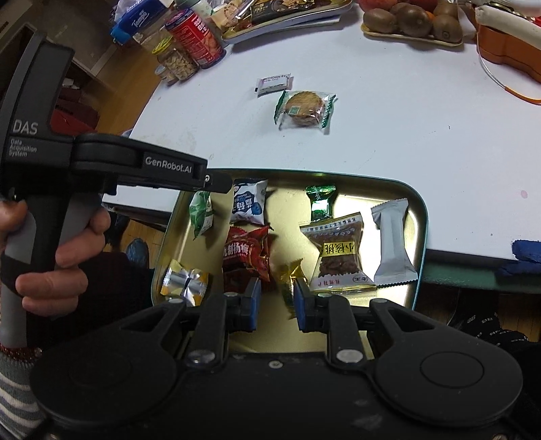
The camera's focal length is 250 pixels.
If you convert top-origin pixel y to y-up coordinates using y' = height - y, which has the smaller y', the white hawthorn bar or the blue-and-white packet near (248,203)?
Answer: the blue-and-white packet
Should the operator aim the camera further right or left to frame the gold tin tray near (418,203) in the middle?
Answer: right
